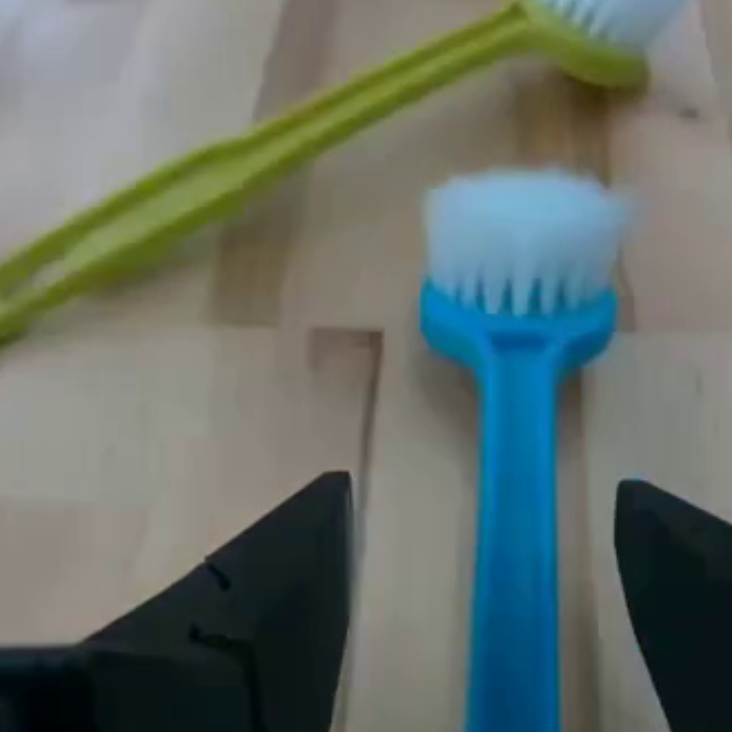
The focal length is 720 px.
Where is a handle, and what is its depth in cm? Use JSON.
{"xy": [512, 713], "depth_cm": 10.5}
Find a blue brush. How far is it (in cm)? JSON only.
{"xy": [526, 228], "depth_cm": 14.1}
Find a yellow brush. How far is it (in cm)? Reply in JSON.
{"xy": [586, 18], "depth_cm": 18.4}
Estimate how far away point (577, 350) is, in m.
0.144
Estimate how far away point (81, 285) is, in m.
0.172
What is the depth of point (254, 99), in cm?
21.1
